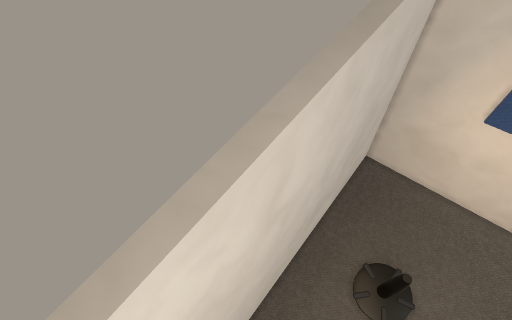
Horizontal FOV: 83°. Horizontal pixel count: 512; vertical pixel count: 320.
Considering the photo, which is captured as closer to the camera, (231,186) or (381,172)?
(231,186)

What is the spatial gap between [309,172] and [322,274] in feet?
4.603

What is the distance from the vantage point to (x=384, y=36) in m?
1.158

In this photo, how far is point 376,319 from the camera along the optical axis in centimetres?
215.0

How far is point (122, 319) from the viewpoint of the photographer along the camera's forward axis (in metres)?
0.621

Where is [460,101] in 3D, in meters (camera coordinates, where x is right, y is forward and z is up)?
(1.388, 1.964, 0.397)

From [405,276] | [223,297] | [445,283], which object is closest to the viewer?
[223,297]

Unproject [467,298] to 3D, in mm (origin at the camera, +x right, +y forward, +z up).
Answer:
(1617, 2211, -1059)

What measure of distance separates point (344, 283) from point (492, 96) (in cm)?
167.1

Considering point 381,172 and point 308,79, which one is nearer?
point 308,79

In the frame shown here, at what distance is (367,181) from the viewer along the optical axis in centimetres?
281.0

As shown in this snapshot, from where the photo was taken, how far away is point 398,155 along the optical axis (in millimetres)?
2681

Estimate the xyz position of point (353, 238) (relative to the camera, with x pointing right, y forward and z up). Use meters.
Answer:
(0.849, 2.518, -0.683)

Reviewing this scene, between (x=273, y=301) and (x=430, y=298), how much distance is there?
3.964 feet

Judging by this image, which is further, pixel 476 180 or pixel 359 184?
pixel 359 184

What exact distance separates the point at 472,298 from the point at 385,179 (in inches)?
44.39

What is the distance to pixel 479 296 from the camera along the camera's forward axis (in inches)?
87.14

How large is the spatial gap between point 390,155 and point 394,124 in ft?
1.310

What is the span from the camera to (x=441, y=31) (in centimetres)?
174.4

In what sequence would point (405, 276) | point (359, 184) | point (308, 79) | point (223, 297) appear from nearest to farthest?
point (308, 79) < point (223, 297) < point (405, 276) < point (359, 184)

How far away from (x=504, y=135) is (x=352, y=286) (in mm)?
1520

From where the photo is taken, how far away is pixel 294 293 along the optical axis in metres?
2.309

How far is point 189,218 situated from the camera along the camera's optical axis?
0.678 m
